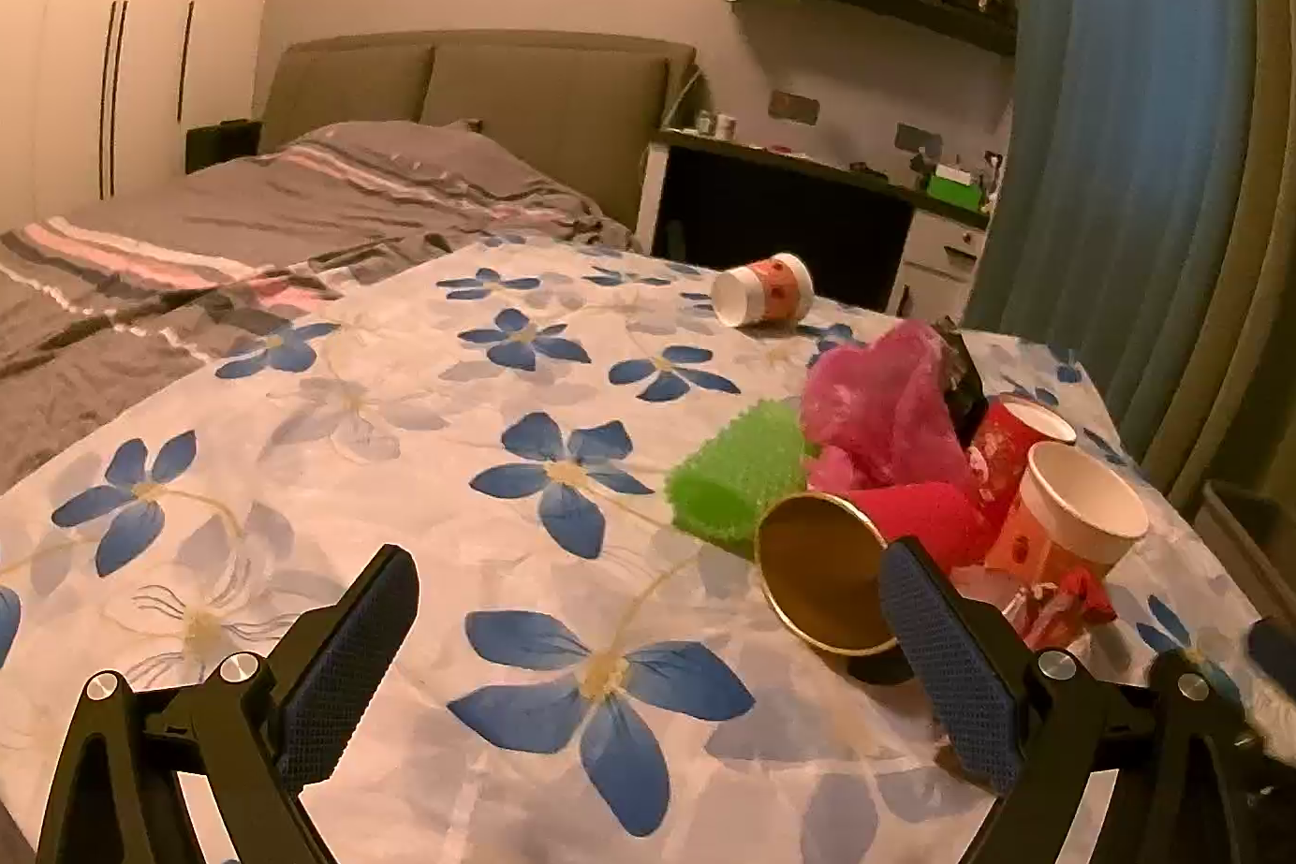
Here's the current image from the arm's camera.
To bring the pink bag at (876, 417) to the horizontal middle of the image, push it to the left.
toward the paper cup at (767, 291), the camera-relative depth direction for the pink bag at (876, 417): farther
